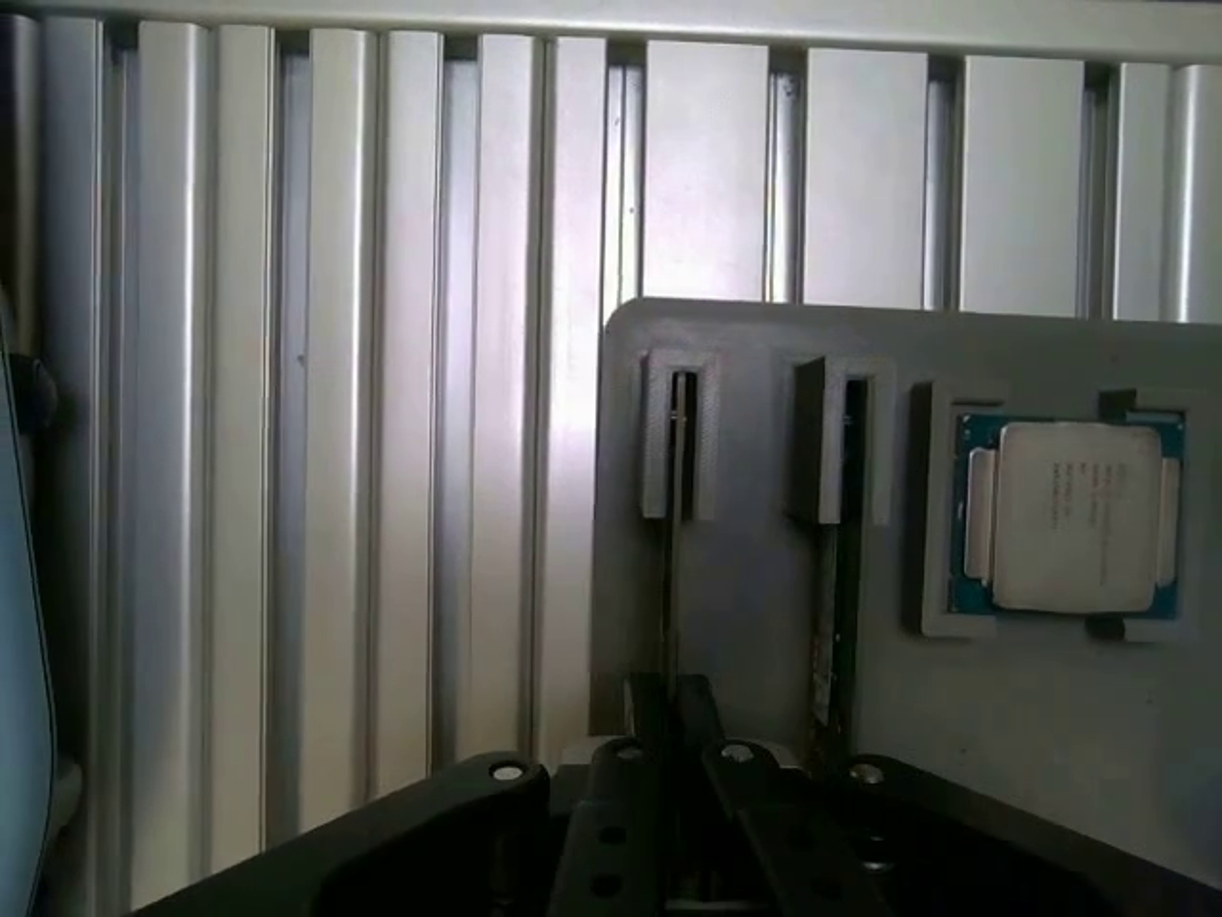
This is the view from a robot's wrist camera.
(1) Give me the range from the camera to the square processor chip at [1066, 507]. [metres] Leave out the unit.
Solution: 0.164
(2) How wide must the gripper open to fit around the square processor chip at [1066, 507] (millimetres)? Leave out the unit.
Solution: 51
